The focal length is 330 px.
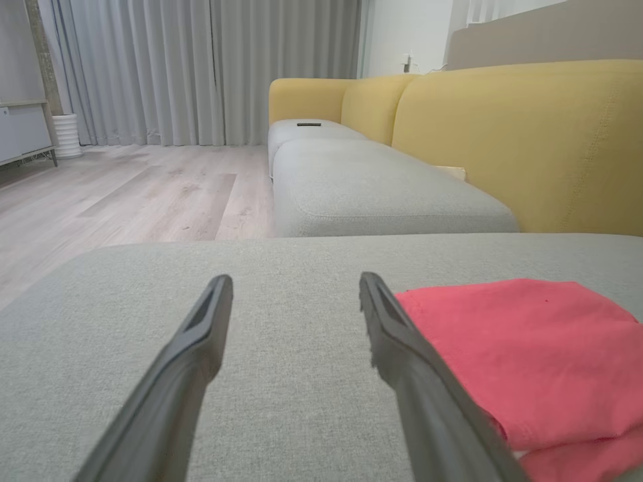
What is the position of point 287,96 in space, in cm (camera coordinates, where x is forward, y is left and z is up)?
(282.2, 29.2, 124.1)

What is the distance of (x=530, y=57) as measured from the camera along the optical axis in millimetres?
1261

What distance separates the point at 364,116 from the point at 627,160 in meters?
1.661

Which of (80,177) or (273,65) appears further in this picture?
(273,65)

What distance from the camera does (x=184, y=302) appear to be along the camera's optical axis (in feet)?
1.087

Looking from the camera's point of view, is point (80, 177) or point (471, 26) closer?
point (471, 26)

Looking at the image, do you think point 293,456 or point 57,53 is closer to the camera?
point 293,456

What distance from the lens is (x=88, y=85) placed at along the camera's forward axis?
3.257 m

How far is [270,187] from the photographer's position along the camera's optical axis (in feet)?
7.026

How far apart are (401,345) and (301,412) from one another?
185 mm

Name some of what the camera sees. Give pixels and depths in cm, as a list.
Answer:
- garment [548,355]: 25.4 cm

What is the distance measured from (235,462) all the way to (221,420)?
0.106ft

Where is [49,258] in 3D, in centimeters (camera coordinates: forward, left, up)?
(114.4, 104.1, -6.3)

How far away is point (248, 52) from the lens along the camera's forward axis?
11.158 feet

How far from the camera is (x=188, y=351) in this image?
0.072m

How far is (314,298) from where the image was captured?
34.8cm

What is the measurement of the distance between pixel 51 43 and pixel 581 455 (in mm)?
4502

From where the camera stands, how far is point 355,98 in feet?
7.962
